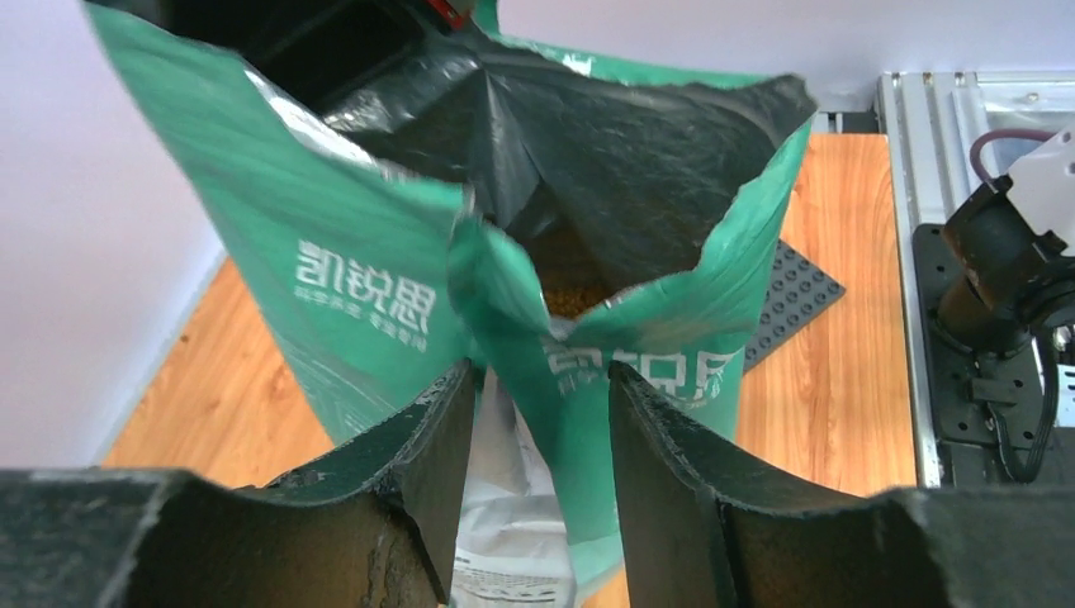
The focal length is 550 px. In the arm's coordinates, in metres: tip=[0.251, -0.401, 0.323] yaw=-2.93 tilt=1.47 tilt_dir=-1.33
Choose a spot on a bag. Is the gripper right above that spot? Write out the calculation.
Bag: at (360, 221)
Where the gripper would land: (542, 373)
Error right in the image ≈ -0.034 m
Error up in the image ≈ 0.021 m
Image right, in the arm's axes = (cos(yaw), sin(yaw)) = (cos(-2.93), sin(-2.93)) = (-0.978, -0.210)
Image up, in the arm's axes = (-sin(yaw), cos(yaw)) = (0.210, -0.978)
Move = error right · image right + error up · image up = -0.034 · (-0.978, -0.210) + 0.021 · (0.210, -0.978) = (0.038, -0.013) m
Goal = tip + move = (0.251, -0.401) + (0.038, -0.013) = (0.289, -0.414) m
Distance to move = √(0.038² + (-0.013)²) = 0.040 m
Lined up (within 0.02 m)? 0.040 ≥ 0.02, so no
